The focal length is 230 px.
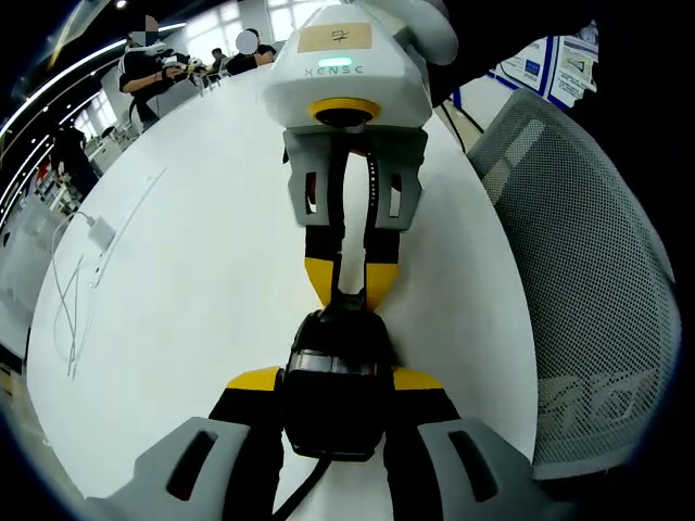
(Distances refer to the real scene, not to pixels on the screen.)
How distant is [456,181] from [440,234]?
99 millimetres

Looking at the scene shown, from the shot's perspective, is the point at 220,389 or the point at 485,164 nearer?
the point at 220,389

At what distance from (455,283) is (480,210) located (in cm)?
11.0

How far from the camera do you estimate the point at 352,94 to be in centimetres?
6.3

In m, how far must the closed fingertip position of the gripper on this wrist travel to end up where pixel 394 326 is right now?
0.07

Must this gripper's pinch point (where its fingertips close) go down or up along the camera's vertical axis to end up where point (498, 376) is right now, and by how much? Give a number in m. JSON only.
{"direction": "down", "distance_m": 0.036}

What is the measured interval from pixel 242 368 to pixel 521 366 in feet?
0.80

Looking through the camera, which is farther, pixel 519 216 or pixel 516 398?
pixel 519 216

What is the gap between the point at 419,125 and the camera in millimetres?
91

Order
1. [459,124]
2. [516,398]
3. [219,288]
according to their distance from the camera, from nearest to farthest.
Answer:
[516,398], [219,288], [459,124]

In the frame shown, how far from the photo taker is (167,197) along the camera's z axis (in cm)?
29.8

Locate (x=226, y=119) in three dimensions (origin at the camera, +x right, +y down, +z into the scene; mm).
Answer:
(-298, -372, 454)

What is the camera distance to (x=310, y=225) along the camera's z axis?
0.15 metres

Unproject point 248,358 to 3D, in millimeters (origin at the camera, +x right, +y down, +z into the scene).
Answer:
(-77, 78, 167)

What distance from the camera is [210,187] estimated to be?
0.954ft

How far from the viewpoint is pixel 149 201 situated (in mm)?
303

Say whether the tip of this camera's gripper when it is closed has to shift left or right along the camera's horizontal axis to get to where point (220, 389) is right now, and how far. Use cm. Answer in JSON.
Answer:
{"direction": "left", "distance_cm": 10.2}

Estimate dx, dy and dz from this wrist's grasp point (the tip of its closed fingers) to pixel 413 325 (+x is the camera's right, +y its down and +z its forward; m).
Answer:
(0.054, -0.009, 0.061)

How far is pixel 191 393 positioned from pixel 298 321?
12.1cm

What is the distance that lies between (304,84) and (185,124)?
31.50 inches

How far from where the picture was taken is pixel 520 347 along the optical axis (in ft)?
0.50

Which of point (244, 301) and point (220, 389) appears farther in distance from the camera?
point (244, 301)

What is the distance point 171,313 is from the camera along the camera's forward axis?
7.39 inches

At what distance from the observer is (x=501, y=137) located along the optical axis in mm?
227

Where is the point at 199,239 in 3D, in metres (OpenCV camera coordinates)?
(-0.170, -0.030, 0.237)

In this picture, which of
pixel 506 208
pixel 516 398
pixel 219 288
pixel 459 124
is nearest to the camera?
pixel 516 398

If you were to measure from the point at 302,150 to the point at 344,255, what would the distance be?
0.11 meters
